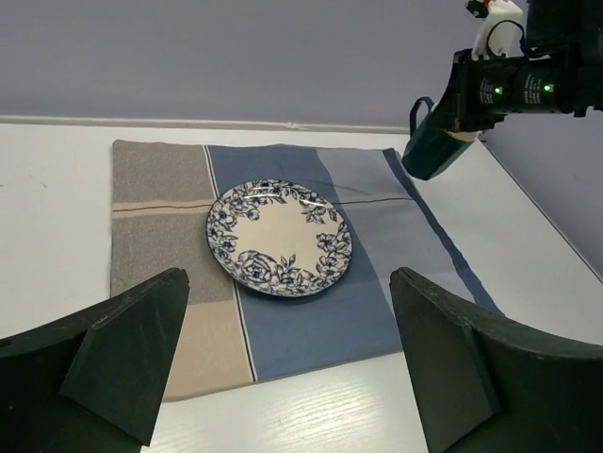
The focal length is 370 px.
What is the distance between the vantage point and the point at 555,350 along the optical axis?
0.061m

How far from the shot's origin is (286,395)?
412 mm

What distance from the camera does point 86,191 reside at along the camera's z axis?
1.688 ft

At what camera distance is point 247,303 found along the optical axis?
468 mm

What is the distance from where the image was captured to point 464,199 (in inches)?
28.92

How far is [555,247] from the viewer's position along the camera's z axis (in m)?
0.717

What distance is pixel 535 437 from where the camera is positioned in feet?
0.204

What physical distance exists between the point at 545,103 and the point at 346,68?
40.4 centimetres

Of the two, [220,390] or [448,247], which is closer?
[220,390]

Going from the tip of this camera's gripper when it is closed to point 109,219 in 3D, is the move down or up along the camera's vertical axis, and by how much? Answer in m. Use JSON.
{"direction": "up", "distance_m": 0.033}

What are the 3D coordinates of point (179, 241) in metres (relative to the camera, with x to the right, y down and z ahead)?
(-0.169, 0.012, 0.498)

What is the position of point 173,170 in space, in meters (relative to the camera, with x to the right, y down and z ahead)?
(-0.205, -0.097, 0.578)

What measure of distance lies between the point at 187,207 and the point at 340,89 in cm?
39.3

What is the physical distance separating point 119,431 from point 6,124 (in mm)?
652

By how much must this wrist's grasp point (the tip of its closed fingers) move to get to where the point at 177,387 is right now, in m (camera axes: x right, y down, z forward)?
(-0.128, 0.147, 0.236)

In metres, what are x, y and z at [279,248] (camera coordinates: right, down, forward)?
(-0.036, 0.024, 0.531)

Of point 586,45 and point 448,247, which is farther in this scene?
point 448,247

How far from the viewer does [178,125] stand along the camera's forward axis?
2.154ft

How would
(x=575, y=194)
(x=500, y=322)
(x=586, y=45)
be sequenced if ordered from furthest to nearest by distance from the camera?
(x=575, y=194) → (x=586, y=45) → (x=500, y=322)

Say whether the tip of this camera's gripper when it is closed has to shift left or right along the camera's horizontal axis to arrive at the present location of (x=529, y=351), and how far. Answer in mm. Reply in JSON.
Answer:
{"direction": "right", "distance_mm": 43}

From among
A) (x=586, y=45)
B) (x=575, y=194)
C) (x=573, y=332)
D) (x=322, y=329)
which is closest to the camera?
(x=586, y=45)

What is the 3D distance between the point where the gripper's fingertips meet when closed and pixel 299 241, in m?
0.401

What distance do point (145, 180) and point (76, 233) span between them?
0.125 meters

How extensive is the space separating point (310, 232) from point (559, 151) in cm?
62.3

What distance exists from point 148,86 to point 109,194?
0.208 m

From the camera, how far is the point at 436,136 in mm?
537

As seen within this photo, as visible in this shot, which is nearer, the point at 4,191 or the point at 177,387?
the point at 177,387
